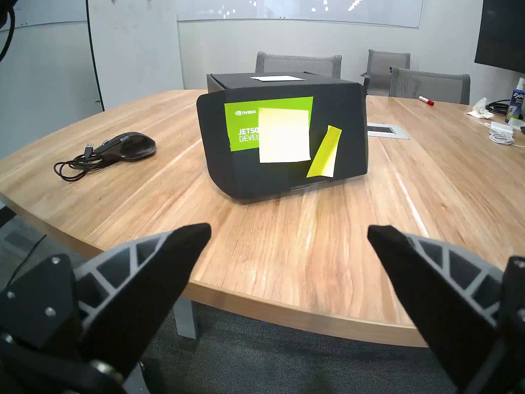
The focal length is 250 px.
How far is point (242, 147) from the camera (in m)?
0.331
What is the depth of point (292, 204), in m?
0.357
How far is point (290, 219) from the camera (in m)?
0.328
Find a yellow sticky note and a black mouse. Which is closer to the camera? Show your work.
Yellow sticky note: pixel (283, 129), depth: about 34.7 cm
Black mouse: pixel (131, 147), depth: about 46.7 cm
Compare the depths: 34.7 < 46.7
Closer: yellow sticky note
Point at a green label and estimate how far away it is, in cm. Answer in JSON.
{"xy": [241, 113], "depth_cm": 32.5}
